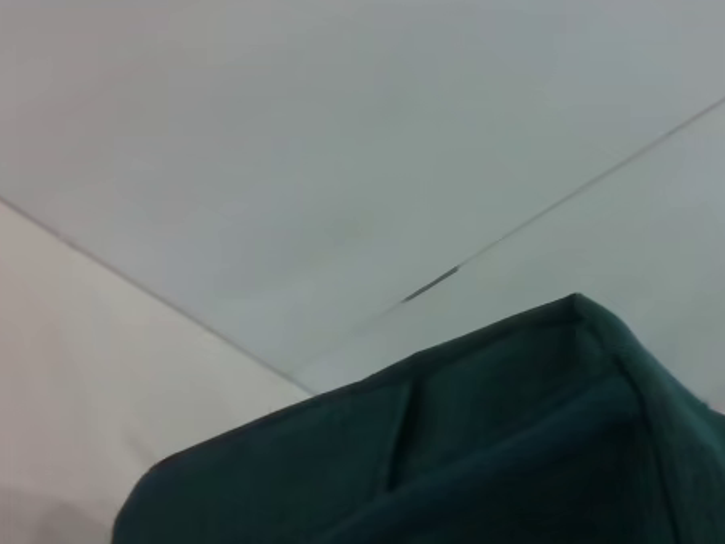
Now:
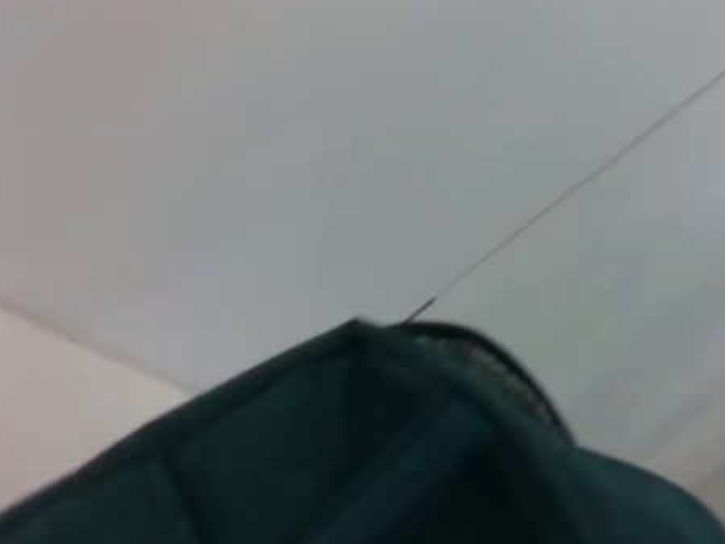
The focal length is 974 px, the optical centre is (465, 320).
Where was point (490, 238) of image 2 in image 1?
[510, 219]
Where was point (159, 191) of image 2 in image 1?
[198, 142]
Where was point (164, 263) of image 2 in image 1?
[195, 213]
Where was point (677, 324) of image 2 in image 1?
[685, 324]
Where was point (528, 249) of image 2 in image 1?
[546, 234]
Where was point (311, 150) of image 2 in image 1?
[347, 115]
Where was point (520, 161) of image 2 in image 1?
[547, 146]
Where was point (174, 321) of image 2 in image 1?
[198, 271]
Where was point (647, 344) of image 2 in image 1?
[653, 340]
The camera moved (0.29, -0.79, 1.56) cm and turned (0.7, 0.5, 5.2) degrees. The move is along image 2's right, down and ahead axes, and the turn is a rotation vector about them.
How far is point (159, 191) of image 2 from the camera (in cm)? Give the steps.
Match in image 1: (198, 142)
Lens distortion: small
Corrected for the turn = (198, 142) rotated by (-0.7, -0.5, -5.2) degrees = (175, 179)
Shift in x = 175 − 159 = 16 px
Pixels from centre = 175 − 465 = -290 px
Depth = (focal length × move right − pixels from centre × move ahead) / shift = (974 × 0.29 − (-290) × 1.56) / 16 = (282.46 − (-452.4)) / 16 = 734.86 / 16 = 45.9 cm
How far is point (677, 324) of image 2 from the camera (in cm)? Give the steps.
Match in image 1: (685, 324)
Lens distortion: small
Corrected for the turn = (685, 324) rotated by (-0.7, -0.5, -5.2) degrees = (676, 316)
Shift in y = 316 − 324 = -8 px, too small to triangulate
Estimated depth ≈ 99.4 cm
